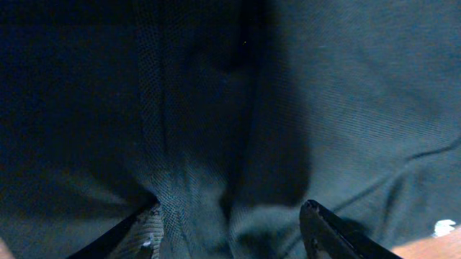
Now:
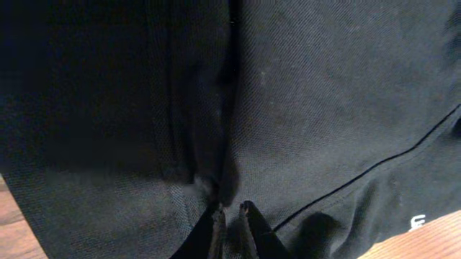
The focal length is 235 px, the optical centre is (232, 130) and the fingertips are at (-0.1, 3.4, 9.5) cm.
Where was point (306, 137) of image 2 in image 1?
[333, 129]
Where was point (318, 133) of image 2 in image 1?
[346, 126]
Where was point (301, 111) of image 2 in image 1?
[329, 100]
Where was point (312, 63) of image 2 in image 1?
[343, 44]
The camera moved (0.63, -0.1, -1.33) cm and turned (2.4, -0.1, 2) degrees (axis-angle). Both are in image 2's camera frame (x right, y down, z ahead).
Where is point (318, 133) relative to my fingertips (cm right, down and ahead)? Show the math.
In image 1: (346, 126)
Lens distortion: small
Without the rotation = (346, 126) rotated by (-2.4, 0.1, -2) degrees = (346, 132)
Parallax in x = 346 - 318 = 28 px
Pixels from centre = 346 - 232 = 114 px
Depth = (focal length × move right - pixels from centre × move ahead) / parallax = (235 × 0.63 - 114 × (-1.33)) / 28 = (148.05 - (-151.62)) / 28 = 299.67 / 28 = 10.7 cm
Right of the camera = (x - centre x) × depth / focal length = (318 - 232) × 10.7 / 235 = 3.9 cm
Down from the camera = (y - centre y) × depth / focal length = (133 - 130) × 10.7 / 235 = 0.1 cm
Offset = (right, down, depth) - fingertips = (3.9, 0.1, 10.7) - (-0.1, 3.4, 9.5) = (4.0, -3.3, 1.2) cm
If I closed now, would that point be between the fingertips? no
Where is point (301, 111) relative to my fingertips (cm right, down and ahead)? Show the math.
In image 1: (329, 100)
Lens distortion: small
Without the rotation = (329, 100) rotated by (-2.4, 0.1, -2) degrees = (328, 107)
Parallax in x = 328 - 301 = 27 px
Pixels from centre = 328 - 232 = 96 px
Depth = (focal length × move right - pixels from centre × move ahead) / parallax = (235 × 0.63 - 96 × (-1.33)) / 27 = (148.05 - (-127.68)) / 27 = 275.73 / 27 = 10.2 cm
Right of the camera = (x - centre x) × depth / focal length = (301 - 232) × 10.2 / 235 = 3.0 cm
Down from the camera = (y - centre y) × depth / focal length = (111 - 130) × 10.2 / 235 = -0.8 cm
Offset = (right, down, depth) - fingertips = (3.0, -0.8, 10.2) - (-0.1, 3.4, 9.5) = (3.1, -4.2, 0.7) cm
If I closed now, would that point be between the fingertips? no
